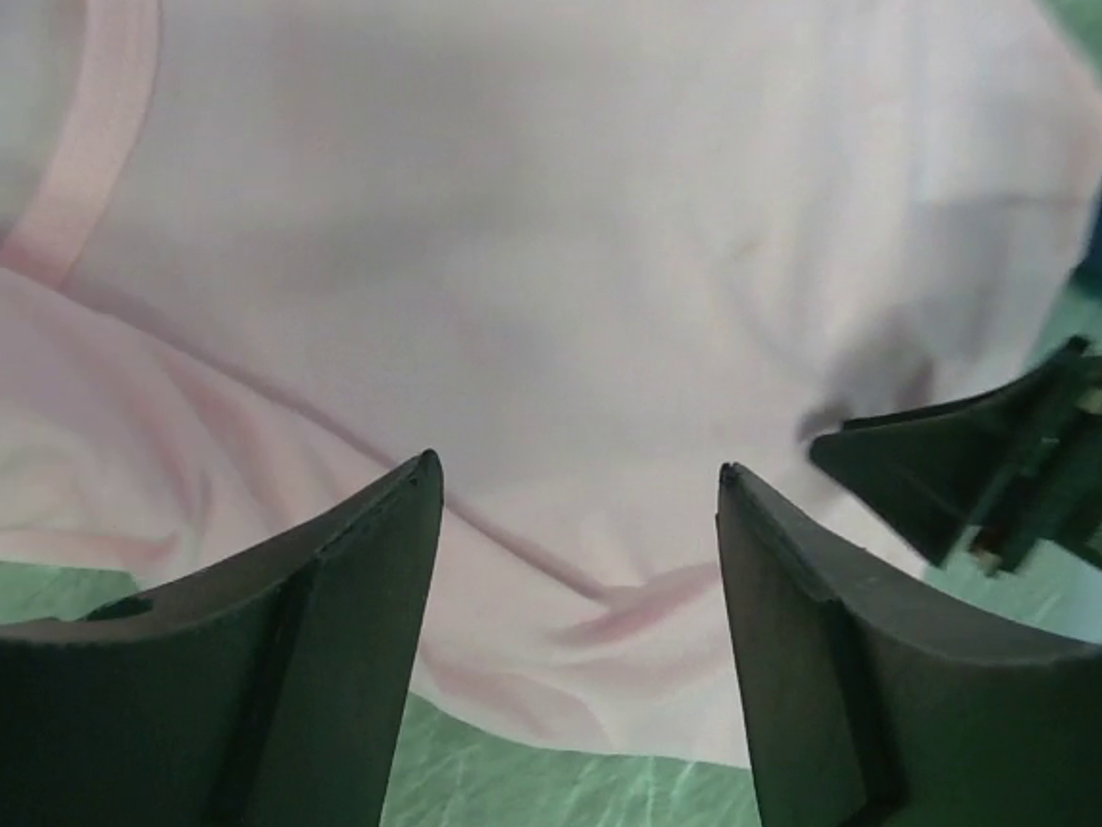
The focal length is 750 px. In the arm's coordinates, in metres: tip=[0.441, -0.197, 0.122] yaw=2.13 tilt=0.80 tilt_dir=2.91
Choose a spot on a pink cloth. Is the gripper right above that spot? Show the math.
Pink cloth: pixel (582, 209)
Going straight down, the gripper lands at: (382, 344)
Offset right in the image ≈ 0.073 m
Offset up in the image ≈ 0.037 m
Image right, in the arm's axes = (cos(yaw), sin(yaw)) = (cos(2.13), sin(2.13)) = (-0.531, 0.848)
Image up, in the arm's axes = (-sin(yaw), cos(yaw)) = (-0.848, -0.531)
Move = offset right × image right + offset up × image up = 0.073 × (-0.531, 0.848) + 0.037 × (-0.848, -0.531) = (-0.070, 0.042) m
Target = tip + move = (0.441, -0.197) + (-0.070, 0.042) = (0.371, -0.155) m
Distance to move = √((-0.070)² + 0.042²) = 0.082 m
Lined up (within 0.02 m)? 0.082 ≥ 0.02, so no
